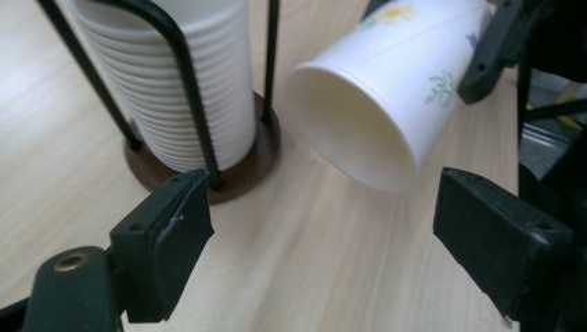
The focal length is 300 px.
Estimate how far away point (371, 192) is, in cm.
21.4
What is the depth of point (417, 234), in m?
0.199
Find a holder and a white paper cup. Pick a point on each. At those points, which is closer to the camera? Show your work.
Holder: at (233, 181), depth ≈ 19.3 cm
White paper cup: at (371, 94), depth ≈ 9.8 cm
Depths: 9.8 < 19.3
Closer to the camera: white paper cup
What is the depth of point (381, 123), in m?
0.110
